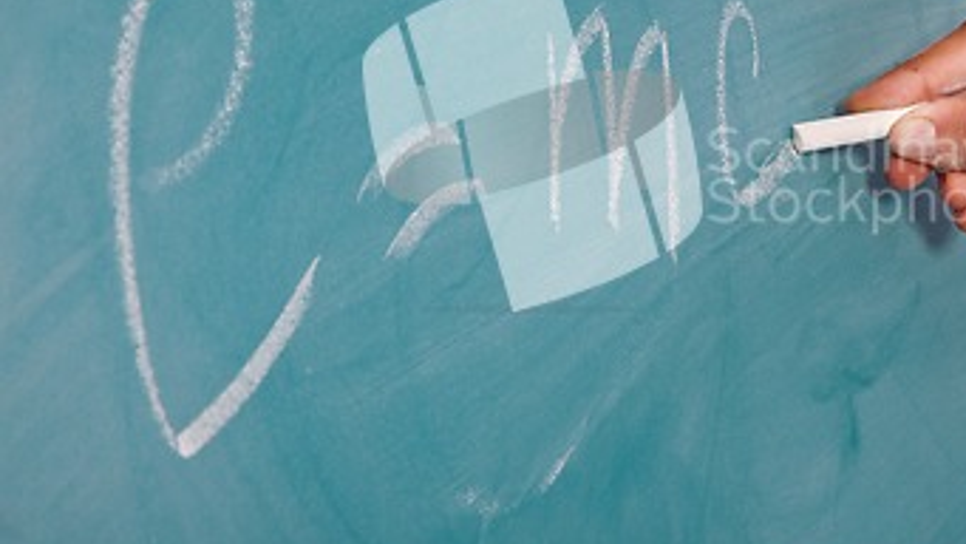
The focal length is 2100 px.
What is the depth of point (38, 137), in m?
0.571
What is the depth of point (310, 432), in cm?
59.3
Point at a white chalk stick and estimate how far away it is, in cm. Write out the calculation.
Pixel: (845, 128)
Opposite edges: (794, 140), (916, 106)
Size in the image = √((916 − 794)² + (140 − 106)²) = 127 px
True size ≈ 3.8 cm
Depth = focal length × true size ÷ size in the image = 2100 × 3.8 ÷ 127 = 62.8 cm
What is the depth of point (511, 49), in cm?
61.4
